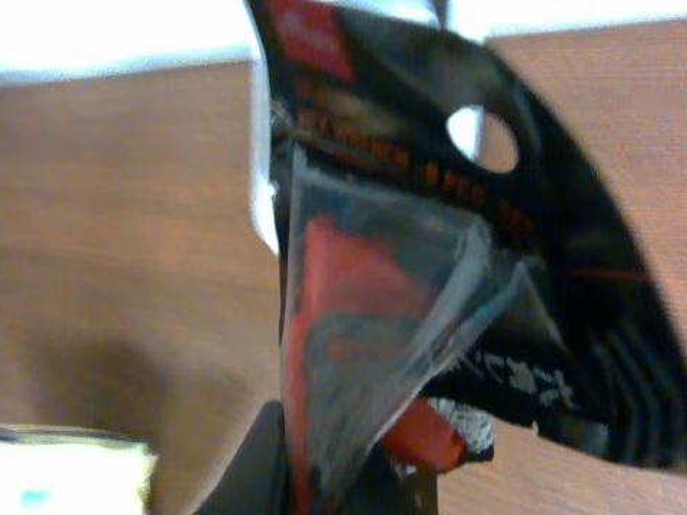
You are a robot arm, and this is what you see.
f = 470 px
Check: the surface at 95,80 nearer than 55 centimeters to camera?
Yes
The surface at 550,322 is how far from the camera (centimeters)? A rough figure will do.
The camera is 8 centimeters from the surface at 550,322.
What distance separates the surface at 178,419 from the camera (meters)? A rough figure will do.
It's roughly 0.27 meters from the lens.
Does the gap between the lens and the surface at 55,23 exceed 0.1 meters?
Yes
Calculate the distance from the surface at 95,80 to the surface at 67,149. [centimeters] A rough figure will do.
About 6 centimeters, straight-line.
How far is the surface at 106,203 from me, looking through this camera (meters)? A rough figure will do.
Depth: 0.33 meters.
